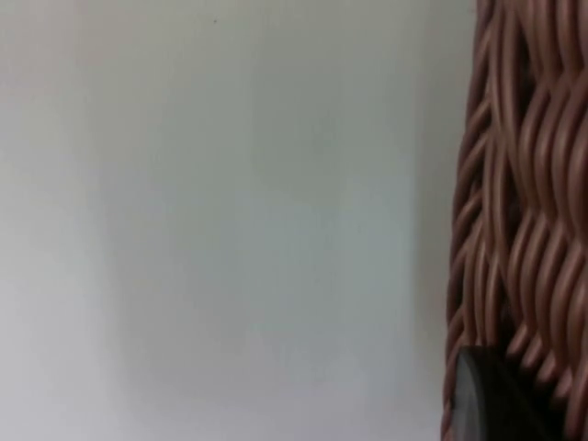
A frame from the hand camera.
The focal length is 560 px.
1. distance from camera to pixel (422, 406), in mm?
Roughly 288 mm.
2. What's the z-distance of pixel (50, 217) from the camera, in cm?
About 21.2 cm from the camera.
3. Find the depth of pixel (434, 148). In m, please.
Around 0.253 m.
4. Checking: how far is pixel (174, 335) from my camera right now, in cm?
The camera is 23.8 cm from pixel (174, 335).
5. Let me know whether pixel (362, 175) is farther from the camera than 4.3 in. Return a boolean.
True
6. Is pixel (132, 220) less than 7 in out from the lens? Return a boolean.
False
